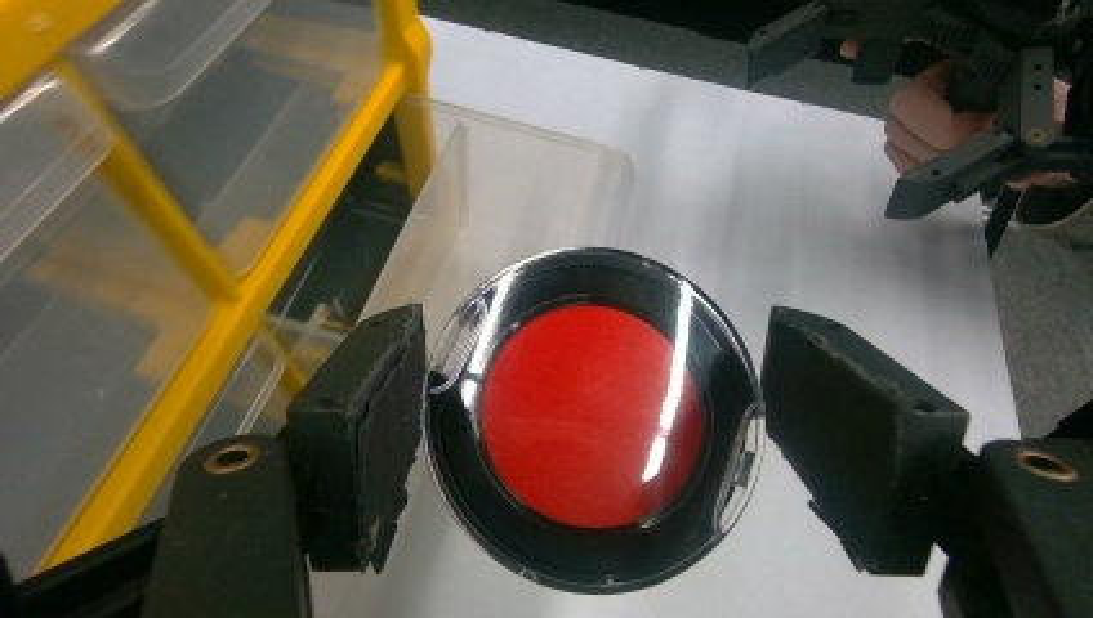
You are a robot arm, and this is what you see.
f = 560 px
> The yellow organizer at (x=143, y=75) or the red disc at (x=594, y=418): which one is nearer the camera?
red disc
> Set the gripper width for the red disc at (x=594, y=418): how wide is it (mm)?
34
> What is the true 3D distance from the yellow organizer at (x=143, y=75) to the red disc at (x=594, y=418) (mm)?
124
